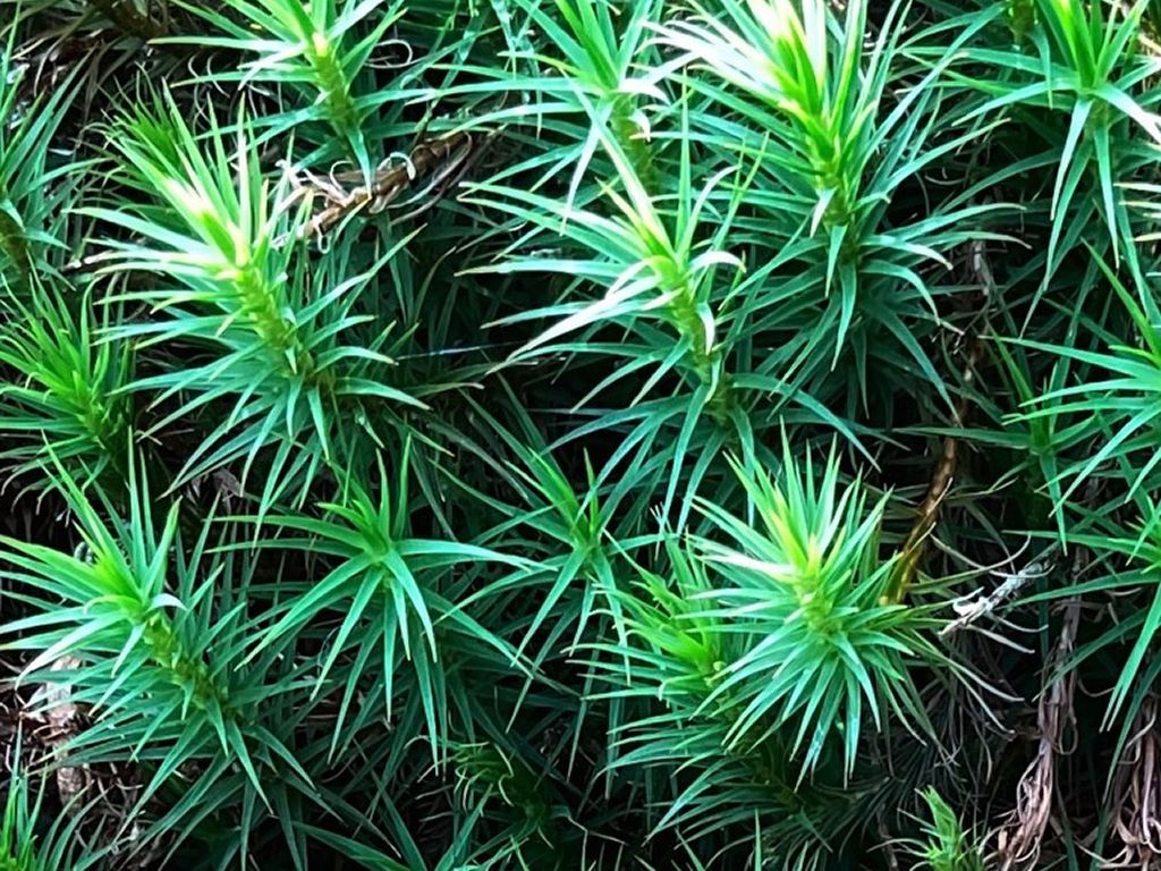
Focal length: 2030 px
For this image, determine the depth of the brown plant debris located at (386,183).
It's 13.3 cm away.
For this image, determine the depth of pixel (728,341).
It's 12.6 cm away.
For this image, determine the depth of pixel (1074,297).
It's 13.2 cm away.
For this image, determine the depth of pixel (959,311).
It's 13.3 cm away.
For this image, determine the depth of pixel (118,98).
It's 14.5 cm away.
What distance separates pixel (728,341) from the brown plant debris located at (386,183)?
About 2.5 cm.
